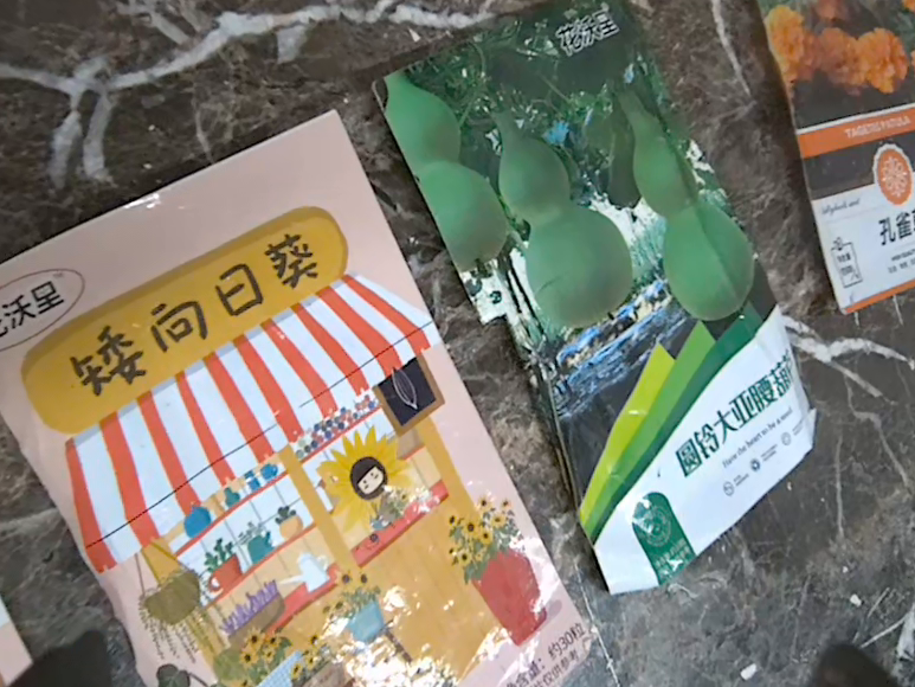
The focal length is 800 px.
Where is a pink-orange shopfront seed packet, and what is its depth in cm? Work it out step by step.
Pixel: (211, 363)
Edge pixels: (120, 614), (484, 426)
Size in pixels = sqrt((484 - 120)**2 + (614 - 426)**2) = 410 px
Physical size ~ 10.7 cm
Distance = focal length * physical size / size in pixels = 800 * 10.7 / 410 = 20.9 cm
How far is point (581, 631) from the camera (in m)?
0.244
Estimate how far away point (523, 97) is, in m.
0.265
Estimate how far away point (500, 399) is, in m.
0.251
